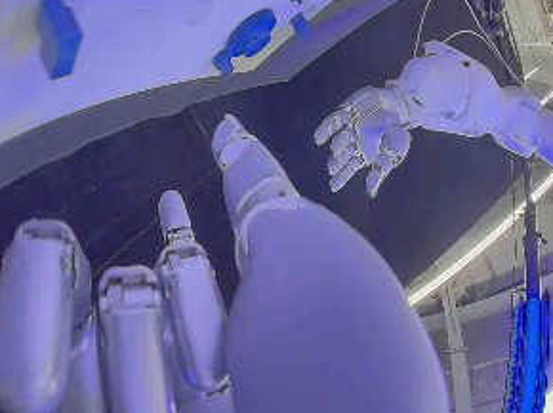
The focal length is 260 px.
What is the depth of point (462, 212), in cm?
113.3
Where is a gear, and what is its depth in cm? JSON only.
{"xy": [248, 37], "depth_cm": 23.5}
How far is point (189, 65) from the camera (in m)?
0.25
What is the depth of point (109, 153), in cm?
68.8
